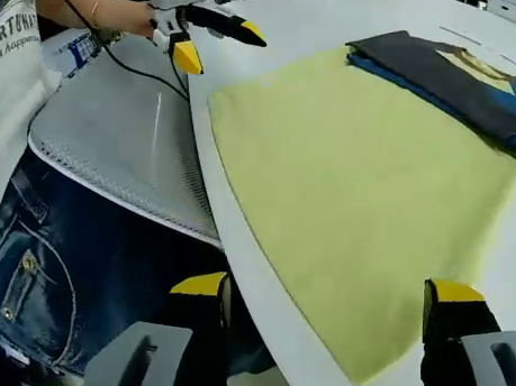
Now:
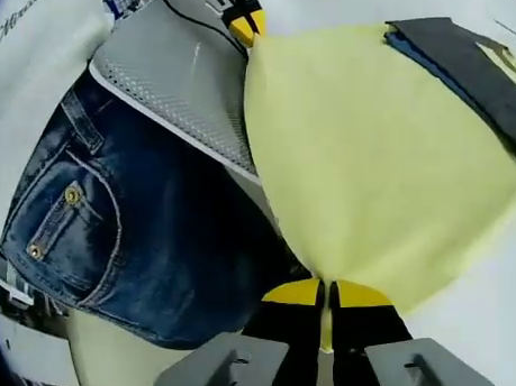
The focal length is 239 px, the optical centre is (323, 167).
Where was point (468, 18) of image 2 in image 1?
[420, 29]
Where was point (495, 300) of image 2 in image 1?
hidden
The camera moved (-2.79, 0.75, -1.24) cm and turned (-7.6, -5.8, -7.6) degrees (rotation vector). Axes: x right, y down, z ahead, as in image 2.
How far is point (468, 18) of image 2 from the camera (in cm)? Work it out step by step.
Match in image 1: (420, 29)
Lens distortion: too large to triangulate
Depth ≈ 37.3 cm
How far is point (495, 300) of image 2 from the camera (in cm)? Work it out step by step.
Match in image 1: hidden, so can't triangulate
Depth ≈ 11.5 cm
